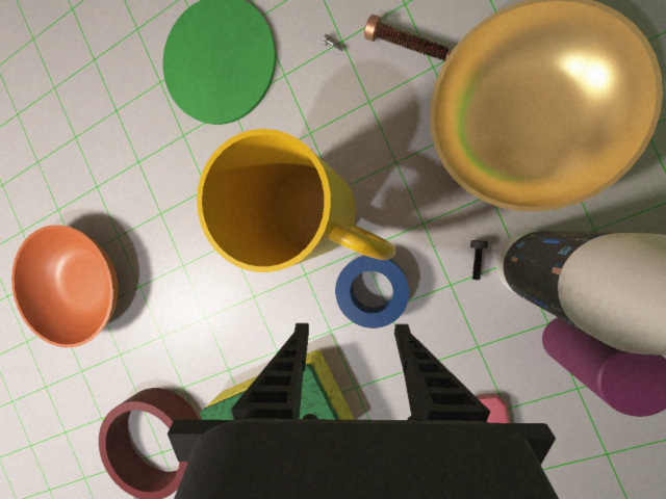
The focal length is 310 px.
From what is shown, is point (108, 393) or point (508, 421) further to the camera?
point (108, 393)

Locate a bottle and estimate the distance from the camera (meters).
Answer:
(594, 283), 0.121 meters

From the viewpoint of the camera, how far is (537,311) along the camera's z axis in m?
0.226

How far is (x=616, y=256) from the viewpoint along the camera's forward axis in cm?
11.9

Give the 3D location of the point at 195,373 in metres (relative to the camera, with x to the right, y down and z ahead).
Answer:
(-0.127, 0.115, 0.286)

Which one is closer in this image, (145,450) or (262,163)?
(262,163)

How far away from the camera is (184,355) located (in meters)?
0.286

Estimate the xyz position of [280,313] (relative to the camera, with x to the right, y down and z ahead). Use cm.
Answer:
(-4.5, 5.5, 26.5)

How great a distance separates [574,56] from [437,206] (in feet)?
0.407

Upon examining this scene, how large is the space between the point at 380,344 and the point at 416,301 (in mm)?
46

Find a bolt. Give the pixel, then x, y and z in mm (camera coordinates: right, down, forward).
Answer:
(478, 257), at (105, 6, 224)

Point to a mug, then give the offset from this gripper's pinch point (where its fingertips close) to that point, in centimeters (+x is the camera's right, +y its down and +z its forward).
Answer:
(278,205), offset (-5.5, -7.8, 9.2)

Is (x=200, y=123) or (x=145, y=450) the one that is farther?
(x=145, y=450)

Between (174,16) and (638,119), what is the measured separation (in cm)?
34.8

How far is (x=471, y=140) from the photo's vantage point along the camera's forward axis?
222 millimetres

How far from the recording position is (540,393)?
0.229m

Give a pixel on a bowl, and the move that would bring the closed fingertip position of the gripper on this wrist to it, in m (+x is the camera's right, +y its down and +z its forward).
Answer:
[545,104], offset (0.136, -0.141, 0.050)

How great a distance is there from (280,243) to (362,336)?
10.0 cm

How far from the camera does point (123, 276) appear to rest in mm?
293

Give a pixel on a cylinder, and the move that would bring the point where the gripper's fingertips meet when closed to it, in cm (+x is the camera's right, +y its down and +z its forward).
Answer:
(609, 369), offset (13.4, 2.1, -0.1)

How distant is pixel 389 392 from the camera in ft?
0.824

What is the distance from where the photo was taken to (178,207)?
0.277m
